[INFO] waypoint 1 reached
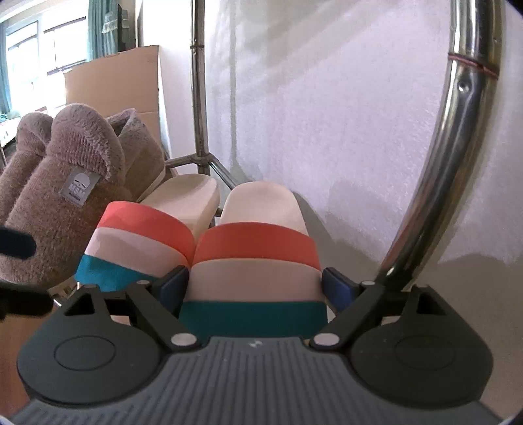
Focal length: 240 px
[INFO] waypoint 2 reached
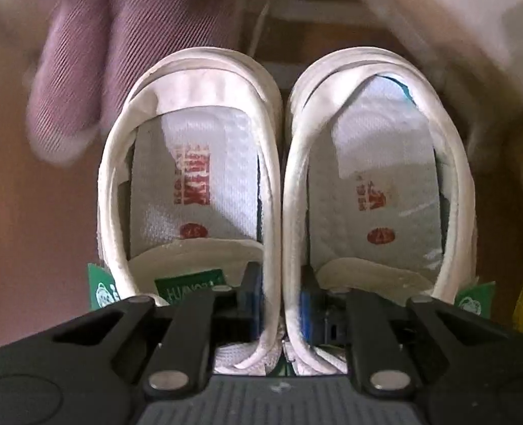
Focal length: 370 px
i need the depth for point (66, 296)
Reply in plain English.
Looks like 14.9 inches.
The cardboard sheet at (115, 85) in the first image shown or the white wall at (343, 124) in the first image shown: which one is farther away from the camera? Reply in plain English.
The cardboard sheet is farther.
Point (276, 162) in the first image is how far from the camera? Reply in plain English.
I'd estimate 12.1 inches.
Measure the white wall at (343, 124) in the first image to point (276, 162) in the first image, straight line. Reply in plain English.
Just about 5.0 inches.
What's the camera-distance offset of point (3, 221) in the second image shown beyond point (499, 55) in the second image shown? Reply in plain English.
2.4 inches.
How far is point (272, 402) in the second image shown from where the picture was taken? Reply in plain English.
About 2.2 inches from the camera.
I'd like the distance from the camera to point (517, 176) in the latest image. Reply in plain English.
That's 14.3 inches.
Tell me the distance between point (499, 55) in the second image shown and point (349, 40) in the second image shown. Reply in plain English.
Roughly 6.8 inches.
